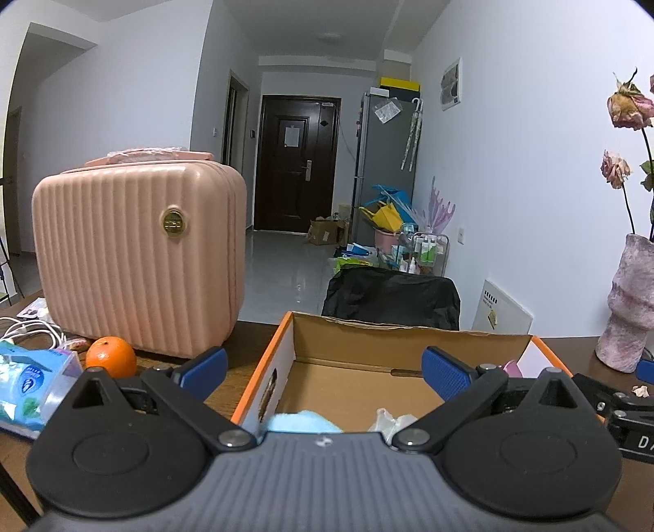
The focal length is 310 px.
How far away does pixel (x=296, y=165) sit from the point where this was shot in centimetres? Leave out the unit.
431.5

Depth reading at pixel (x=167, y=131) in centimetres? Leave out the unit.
212.8

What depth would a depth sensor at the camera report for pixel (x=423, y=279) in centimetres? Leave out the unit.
109.1

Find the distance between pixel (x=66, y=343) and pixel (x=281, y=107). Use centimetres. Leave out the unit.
452.3

